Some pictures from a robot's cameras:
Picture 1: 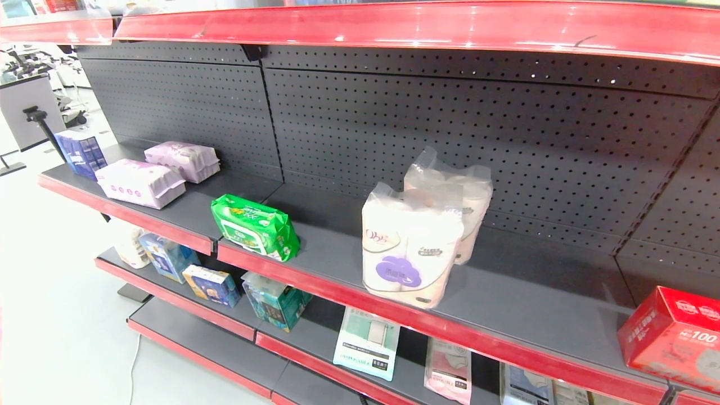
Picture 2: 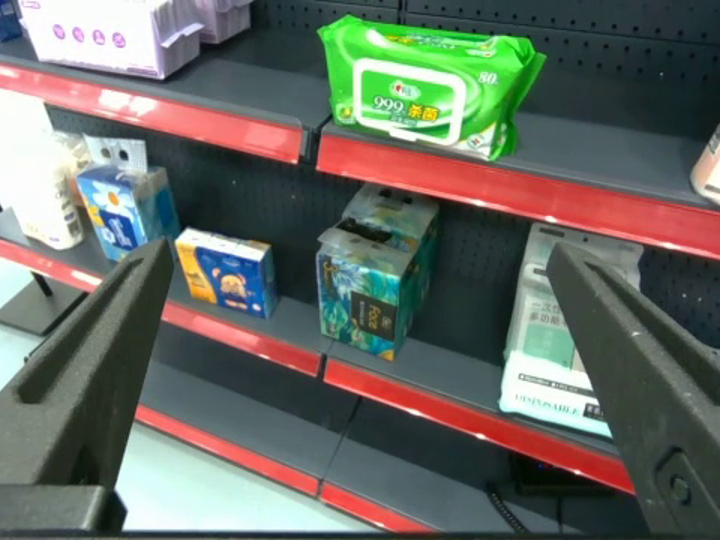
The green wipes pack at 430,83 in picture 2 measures 103 millimeters across.
